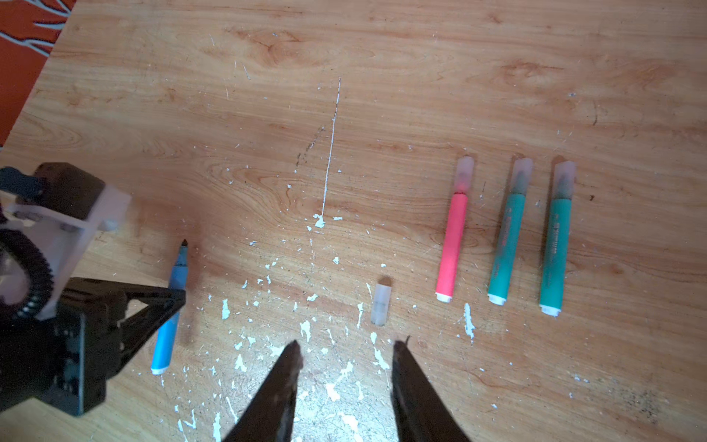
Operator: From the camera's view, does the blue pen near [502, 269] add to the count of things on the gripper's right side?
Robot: yes
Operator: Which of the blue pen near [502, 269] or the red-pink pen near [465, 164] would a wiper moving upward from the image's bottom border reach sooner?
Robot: the blue pen
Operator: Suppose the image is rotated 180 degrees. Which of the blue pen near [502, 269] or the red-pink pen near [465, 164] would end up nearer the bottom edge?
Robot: the red-pink pen
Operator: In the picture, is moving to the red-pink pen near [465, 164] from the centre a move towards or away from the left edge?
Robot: away from
